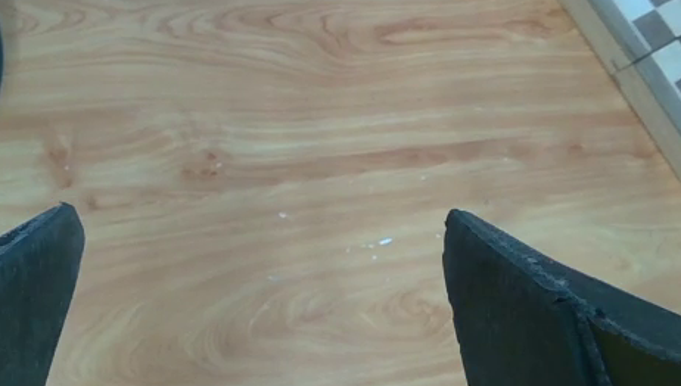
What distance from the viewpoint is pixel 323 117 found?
0.43m

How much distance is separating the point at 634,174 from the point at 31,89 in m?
0.44

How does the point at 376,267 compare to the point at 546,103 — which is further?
the point at 546,103

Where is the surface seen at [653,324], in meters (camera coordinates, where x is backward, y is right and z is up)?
(-0.093, 0.042, -0.018)

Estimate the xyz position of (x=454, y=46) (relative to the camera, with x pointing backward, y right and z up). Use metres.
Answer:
(-0.485, 0.084, 0.111)

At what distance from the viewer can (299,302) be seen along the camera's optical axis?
1.298ft

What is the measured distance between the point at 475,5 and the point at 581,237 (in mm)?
191

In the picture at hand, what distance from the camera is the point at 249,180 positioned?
404mm

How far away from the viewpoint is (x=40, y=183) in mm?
358

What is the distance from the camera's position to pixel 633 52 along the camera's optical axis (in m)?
0.51

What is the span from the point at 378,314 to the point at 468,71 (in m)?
0.20

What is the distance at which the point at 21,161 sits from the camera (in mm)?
357

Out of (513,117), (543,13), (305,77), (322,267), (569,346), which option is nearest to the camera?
(569,346)

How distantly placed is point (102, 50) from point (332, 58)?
0.16 m

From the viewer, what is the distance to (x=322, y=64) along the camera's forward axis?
1.451ft

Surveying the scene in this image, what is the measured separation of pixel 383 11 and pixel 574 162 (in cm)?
18.0

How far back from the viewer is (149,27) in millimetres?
405

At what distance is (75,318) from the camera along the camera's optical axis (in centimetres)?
34.8

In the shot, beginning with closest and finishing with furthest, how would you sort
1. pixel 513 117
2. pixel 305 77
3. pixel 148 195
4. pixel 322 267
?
pixel 148 195 → pixel 322 267 → pixel 305 77 → pixel 513 117

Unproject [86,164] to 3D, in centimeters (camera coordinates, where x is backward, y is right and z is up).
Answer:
(-37.0, -15.4, 1.7)

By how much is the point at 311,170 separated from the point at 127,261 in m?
0.13

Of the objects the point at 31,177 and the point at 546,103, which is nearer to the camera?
the point at 31,177

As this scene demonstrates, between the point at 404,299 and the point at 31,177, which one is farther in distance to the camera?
the point at 404,299
